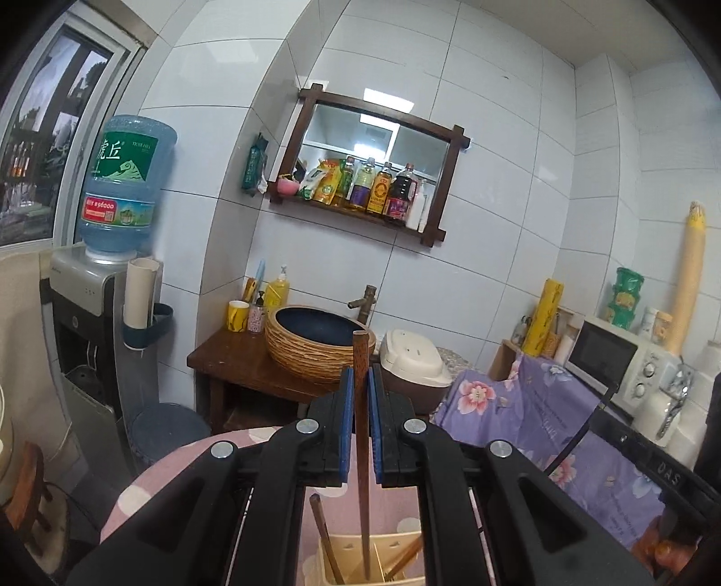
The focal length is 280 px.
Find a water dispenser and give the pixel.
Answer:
[97,324]

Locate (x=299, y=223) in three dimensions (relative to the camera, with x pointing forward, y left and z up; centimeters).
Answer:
(110.2, 25.8, 32.9)

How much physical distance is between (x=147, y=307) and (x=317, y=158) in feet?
2.883

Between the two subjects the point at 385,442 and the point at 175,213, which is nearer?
the point at 385,442

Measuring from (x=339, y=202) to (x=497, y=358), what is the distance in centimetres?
107.3

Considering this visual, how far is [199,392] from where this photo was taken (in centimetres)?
84.5

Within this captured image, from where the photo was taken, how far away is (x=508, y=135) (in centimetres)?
104.0

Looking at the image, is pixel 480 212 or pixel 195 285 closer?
pixel 195 285

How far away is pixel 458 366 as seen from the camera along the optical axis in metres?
1.002

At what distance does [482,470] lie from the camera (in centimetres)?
6.0

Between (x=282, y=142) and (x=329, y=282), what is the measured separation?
25.59 inches

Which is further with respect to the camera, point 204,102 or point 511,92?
point 511,92

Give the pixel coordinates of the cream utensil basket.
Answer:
[341, 547]

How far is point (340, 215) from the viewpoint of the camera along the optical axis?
1106 mm

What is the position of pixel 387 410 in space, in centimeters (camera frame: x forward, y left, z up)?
(8.7, -0.9, -3.6)

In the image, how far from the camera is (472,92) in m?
0.981

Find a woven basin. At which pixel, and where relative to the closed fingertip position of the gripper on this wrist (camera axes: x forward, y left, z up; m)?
(318,345), offset (0.637, 0.120, -0.088)

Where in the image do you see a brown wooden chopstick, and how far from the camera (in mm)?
(361,432), 119 mm

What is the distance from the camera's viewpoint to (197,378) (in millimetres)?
816

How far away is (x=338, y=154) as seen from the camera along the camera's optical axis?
3.458 feet

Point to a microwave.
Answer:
(608,361)

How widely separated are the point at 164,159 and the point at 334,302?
2.852 feet
